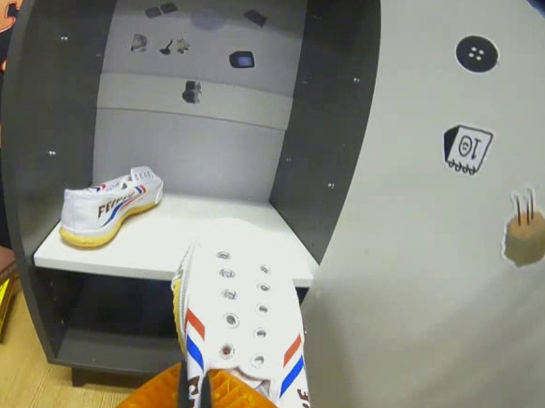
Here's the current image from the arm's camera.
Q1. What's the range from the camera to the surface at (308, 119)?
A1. About 47.6 centimeters.

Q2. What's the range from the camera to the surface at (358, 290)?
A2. About 28.6 centimeters.

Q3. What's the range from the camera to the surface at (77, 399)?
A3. About 31.6 centimeters.

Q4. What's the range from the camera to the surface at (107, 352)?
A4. About 33.0 centimeters.

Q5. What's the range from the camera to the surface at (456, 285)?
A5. About 18.4 centimeters.

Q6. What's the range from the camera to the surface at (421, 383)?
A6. About 18.1 centimeters.

